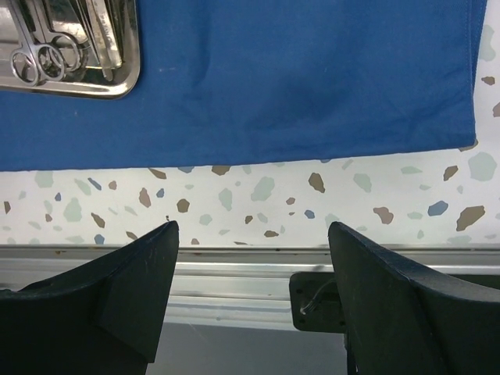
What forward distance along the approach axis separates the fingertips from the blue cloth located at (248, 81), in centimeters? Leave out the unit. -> 12.2
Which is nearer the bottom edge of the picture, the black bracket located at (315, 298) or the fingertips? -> the black bracket located at (315, 298)
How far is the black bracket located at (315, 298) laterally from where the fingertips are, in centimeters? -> 5.9 to the right
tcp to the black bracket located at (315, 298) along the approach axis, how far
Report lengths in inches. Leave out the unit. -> 1.2
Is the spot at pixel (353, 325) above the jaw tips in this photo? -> no
